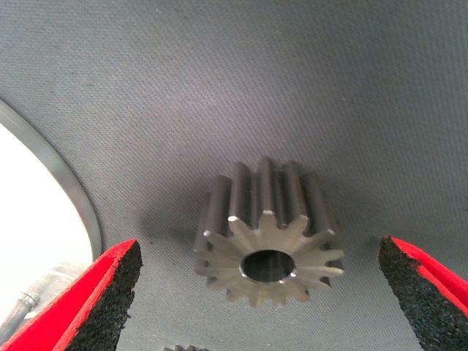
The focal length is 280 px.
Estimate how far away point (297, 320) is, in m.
0.139
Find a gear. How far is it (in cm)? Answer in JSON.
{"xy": [267, 228], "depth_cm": 7.2}
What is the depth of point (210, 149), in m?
0.084
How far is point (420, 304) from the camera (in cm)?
7.7
